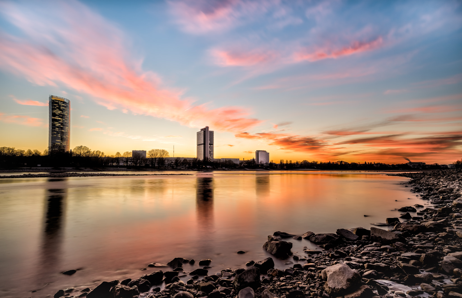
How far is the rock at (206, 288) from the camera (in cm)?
487.9
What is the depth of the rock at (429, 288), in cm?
472.7
